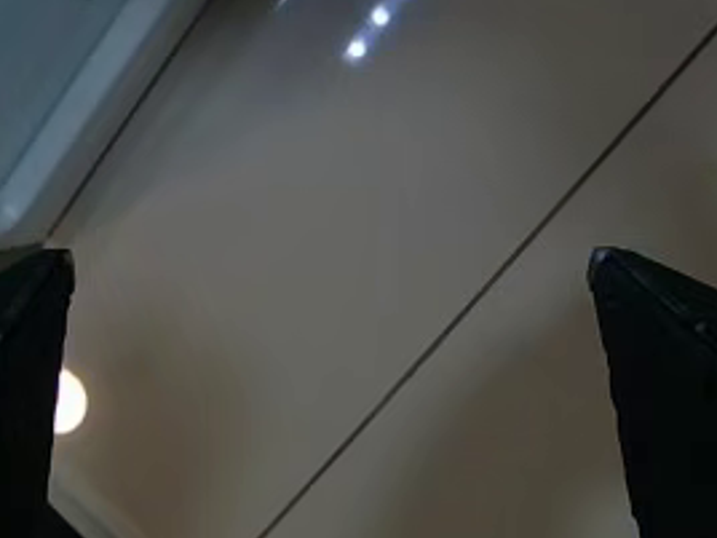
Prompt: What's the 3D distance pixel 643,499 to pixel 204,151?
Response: 21.7 inches

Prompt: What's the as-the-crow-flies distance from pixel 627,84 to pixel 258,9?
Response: 8.2 inches

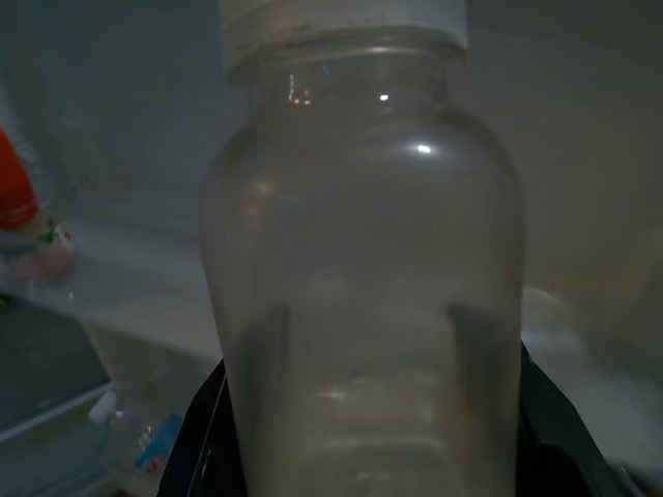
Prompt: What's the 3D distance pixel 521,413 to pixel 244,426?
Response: 1.7 inches

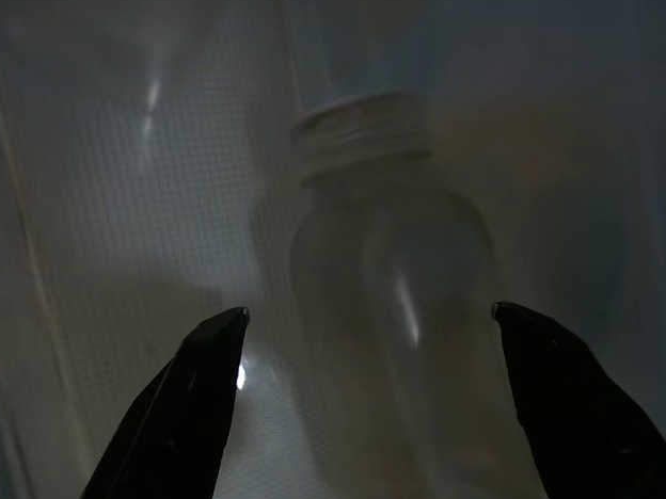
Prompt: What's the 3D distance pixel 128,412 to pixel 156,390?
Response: 0.2 inches

